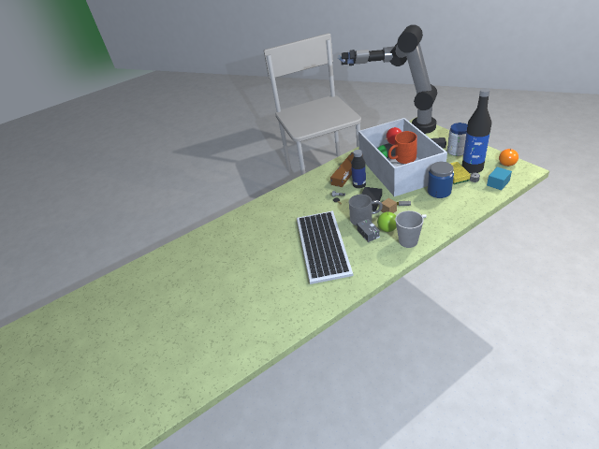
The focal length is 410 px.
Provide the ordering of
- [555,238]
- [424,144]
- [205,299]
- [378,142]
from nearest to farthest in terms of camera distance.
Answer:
1. [205,299]
2. [424,144]
3. [378,142]
4. [555,238]

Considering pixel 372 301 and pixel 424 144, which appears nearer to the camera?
pixel 424 144

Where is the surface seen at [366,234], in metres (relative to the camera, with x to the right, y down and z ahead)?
(0.211, 0.031, 1.299)

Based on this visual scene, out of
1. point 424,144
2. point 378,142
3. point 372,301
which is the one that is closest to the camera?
point 424,144

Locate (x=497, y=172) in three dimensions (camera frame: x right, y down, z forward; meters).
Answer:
(0.682, -0.179, 1.421)

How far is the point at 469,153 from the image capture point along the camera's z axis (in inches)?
57.78

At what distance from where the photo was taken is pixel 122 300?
127.1 cm

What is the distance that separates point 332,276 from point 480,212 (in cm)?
54.6

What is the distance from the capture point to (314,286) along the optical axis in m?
1.208

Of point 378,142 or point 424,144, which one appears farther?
point 378,142

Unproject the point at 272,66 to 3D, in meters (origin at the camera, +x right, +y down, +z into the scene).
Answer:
(-0.160, -0.946, 2.472)

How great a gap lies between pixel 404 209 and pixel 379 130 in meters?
0.394

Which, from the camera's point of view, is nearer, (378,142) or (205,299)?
(205,299)

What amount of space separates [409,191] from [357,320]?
0.736 meters

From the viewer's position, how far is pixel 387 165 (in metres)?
1.444

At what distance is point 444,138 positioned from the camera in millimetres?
1659

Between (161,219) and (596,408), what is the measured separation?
2450 millimetres

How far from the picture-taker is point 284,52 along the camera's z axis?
8.043ft

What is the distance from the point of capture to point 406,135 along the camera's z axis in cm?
150.8

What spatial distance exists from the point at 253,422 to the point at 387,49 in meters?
1.612

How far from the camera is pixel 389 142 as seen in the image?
160.1cm

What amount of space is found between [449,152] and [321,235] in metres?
0.659

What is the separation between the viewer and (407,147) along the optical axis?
1.459 meters
